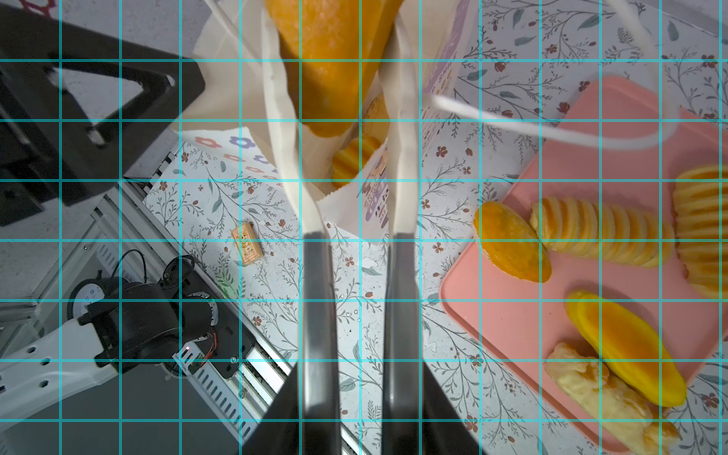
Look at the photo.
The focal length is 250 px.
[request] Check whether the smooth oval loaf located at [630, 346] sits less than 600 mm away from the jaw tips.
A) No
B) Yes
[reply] B
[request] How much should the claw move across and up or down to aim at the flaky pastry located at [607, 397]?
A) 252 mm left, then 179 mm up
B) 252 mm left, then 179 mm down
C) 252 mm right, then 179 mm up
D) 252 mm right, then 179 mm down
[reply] D
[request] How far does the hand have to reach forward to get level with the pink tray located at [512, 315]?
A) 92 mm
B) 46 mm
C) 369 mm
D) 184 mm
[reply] D
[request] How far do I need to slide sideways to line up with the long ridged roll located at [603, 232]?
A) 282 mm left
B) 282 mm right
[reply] B
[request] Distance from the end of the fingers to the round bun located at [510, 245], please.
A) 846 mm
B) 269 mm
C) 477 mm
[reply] B
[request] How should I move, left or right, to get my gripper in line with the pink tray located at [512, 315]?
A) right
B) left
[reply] A
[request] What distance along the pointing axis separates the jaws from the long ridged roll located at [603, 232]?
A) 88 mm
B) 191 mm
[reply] B
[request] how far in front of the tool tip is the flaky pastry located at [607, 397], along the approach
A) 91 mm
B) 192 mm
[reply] A
